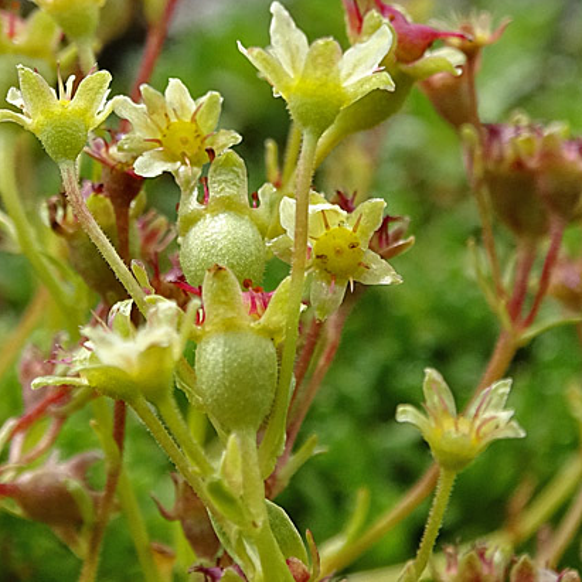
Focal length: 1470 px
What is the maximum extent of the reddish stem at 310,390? 0.4 inches
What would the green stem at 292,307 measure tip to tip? 0.6 inches
